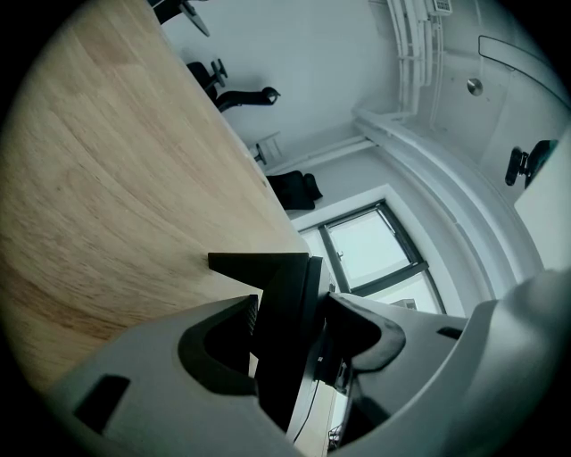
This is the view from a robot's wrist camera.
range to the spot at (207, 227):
6 inches
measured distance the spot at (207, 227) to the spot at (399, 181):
77 inches
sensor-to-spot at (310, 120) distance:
65 inches
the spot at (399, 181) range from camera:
53 inches
